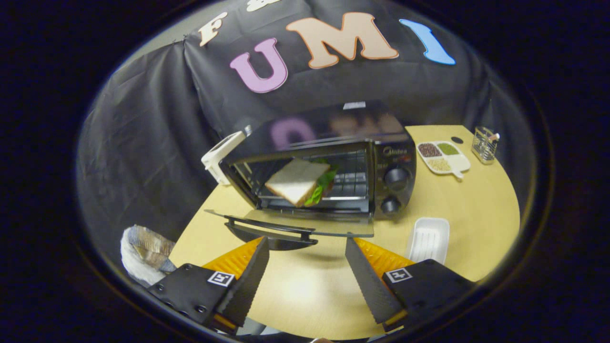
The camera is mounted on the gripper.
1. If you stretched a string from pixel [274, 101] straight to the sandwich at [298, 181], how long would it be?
About 59.2 centimeters.
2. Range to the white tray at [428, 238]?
About 19.8 centimeters.
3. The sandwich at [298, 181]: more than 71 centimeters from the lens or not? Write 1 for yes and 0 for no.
0
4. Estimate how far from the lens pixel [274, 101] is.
About 66.3 centimeters.
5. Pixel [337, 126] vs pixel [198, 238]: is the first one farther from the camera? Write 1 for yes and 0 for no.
0
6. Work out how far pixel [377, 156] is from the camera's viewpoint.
About 17.4 centimeters.
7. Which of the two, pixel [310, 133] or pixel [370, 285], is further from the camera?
Pixel [310, 133].
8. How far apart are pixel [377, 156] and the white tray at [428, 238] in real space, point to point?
About 20.4 centimeters.
